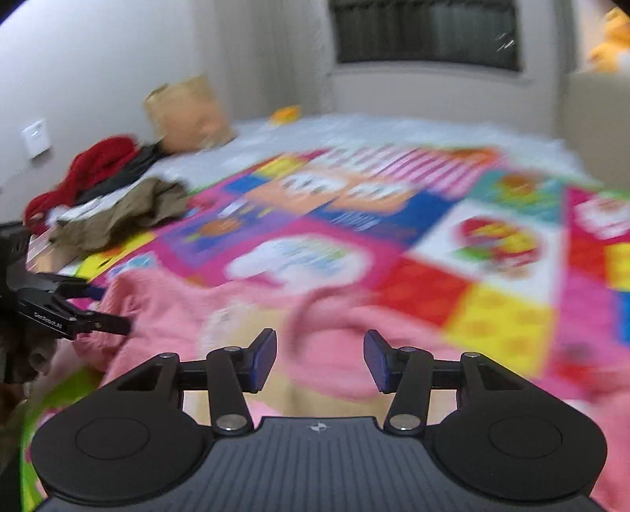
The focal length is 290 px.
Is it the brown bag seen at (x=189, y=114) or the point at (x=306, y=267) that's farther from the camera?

The brown bag seen at (x=189, y=114)

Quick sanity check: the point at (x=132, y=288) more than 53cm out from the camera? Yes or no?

No

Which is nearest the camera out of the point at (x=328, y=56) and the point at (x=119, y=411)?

The point at (x=119, y=411)

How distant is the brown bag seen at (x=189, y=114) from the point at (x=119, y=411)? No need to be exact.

114cm

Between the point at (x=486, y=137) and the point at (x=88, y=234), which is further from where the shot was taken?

The point at (x=486, y=137)

